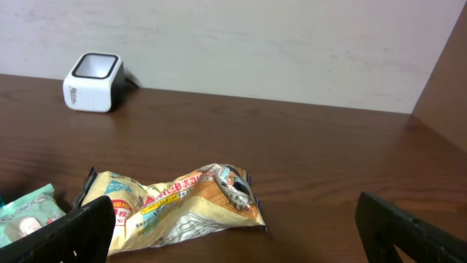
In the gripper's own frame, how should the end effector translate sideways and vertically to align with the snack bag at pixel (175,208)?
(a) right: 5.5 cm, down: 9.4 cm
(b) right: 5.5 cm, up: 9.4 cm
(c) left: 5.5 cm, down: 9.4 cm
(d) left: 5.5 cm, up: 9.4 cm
(c) left: 5.5 cm, down: 9.4 cm

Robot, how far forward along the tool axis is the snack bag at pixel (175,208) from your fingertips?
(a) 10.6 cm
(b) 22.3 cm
(a) 10.6 cm

